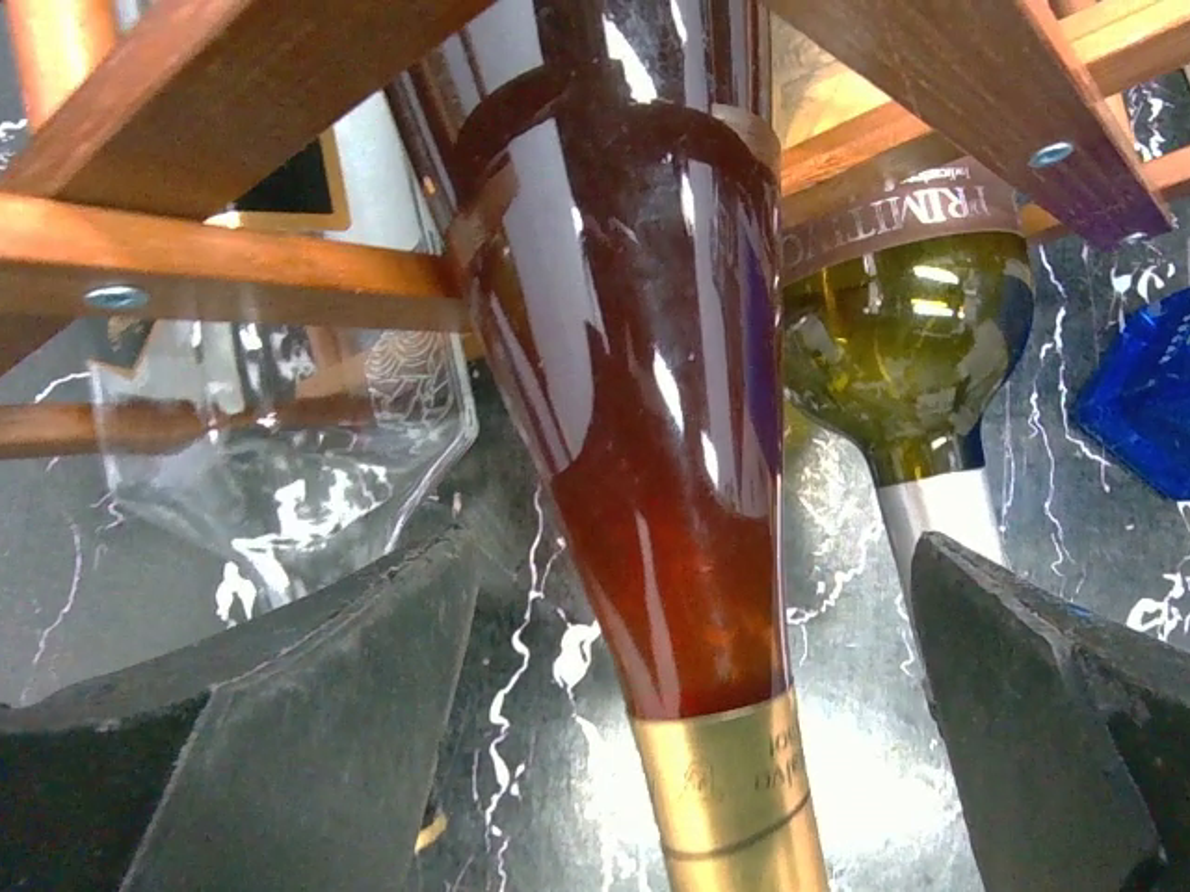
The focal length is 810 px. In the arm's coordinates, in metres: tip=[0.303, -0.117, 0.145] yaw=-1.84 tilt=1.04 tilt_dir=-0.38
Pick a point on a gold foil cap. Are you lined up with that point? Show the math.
Gold foil cap: pixel (720, 760)
Spot straight below the gripper: (690, 549)
Error right in the picture ≈ 0.002 m
Error up in the picture ≈ -0.035 m
Picture right, in the arm's axes = (cos(yaw), sin(yaw)) = (cos(-1.84), sin(-1.84)) = (-0.266, -0.964)
Picture up, in the arm's axes = (-sin(yaw), cos(yaw)) = (0.964, -0.266)
Move = error right * picture right + error up * picture up = 0.002 * (-0.266, -0.964) + (-0.035) * (0.964, -0.266) = (-0.034, 0.007) m
New position = tip + move = (0.303, -0.117) + (-0.034, 0.007) = (0.269, -0.110) m
Length of the move = sqrt((-0.034)^2 + 0.007^2) = 0.035 m
Lined up (within 0.02 m)? 0.035 >= 0.02, so no
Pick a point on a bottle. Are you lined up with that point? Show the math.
Bottle: pixel (582, 110)
Spot straight below the gripper: (690, 549)
Error right in the picture ≈ -0.024 m
Error up in the picture ≈ 0.064 m
Picture right, in the arm's axes = (cos(yaw), sin(yaw)) = (cos(-1.84), sin(-1.84)) = (-0.266, -0.964)
Picture up, in the arm's axes = (-sin(yaw), cos(yaw)) = (0.964, -0.266)
Move = error right * picture right + error up * picture up = -0.024 * (-0.266, -0.964) + 0.064 * (0.964, -0.266) = (0.068, 0.006) m
New position = tip + move = (0.303, -0.117) + (0.068, 0.006) = (0.371, -0.111) m
Length of the move = sqrt(0.068^2 + 0.006^2) = 0.068 m
Lined up (within 0.02 m)? 0.068 >= 0.02, so no
